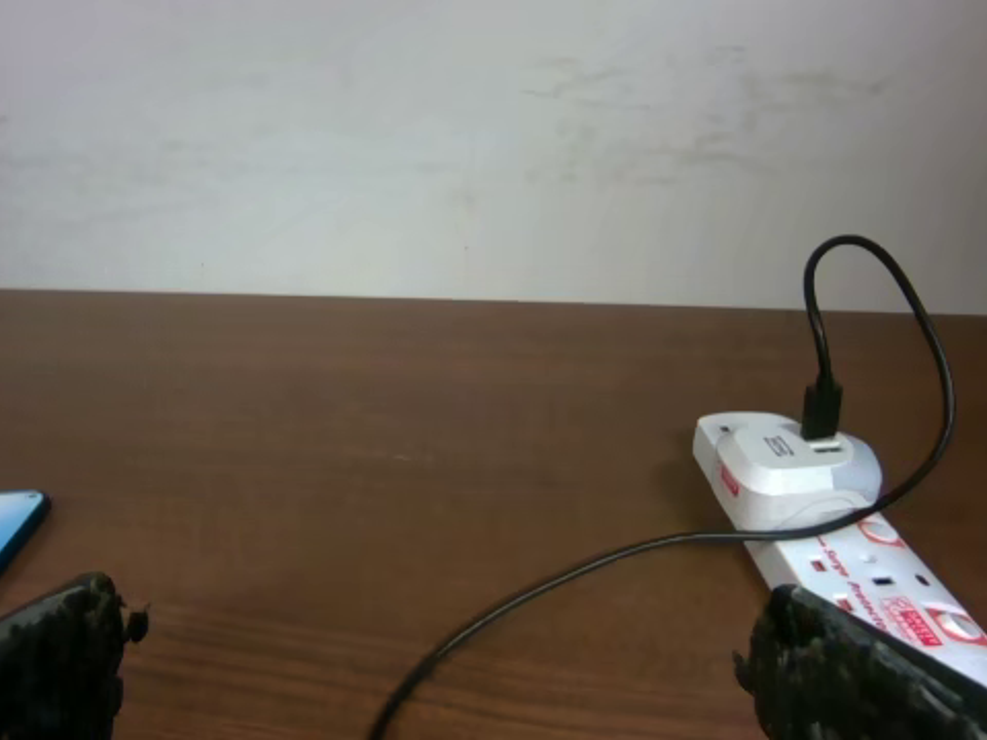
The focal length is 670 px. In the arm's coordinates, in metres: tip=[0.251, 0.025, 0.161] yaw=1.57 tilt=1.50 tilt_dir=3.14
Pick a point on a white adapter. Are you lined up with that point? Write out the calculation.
White adapter: at (788, 482)
Spot straight below the gripper: below the picture
Error right in the picture ≈ 0.153 m
Error up in the picture ≈ 0.180 m
Picture right, in the arm's axes = (cos(yaw), sin(yaw)) = (cos(1.57), sin(1.57)) = (0.001, 1.000)
Picture up, in the arm's axes = (-sin(yaw), cos(yaw)) = (-1.000, 0.001)
Move = error right · picture right + error up · picture up = 0.153 · (0.001, 1.000) + 0.180 · (-1.000, 0.001) = (-0.180, 0.153) m
Target = tip + move = (0.251, 0.025) + (-0.180, 0.153) = (0.071, 0.178) m
Distance to move = √((-0.180)² + 0.153²) = 0.236 m
Lined up (within 0.02 m)? 0.236 ≥ 0.02, so no
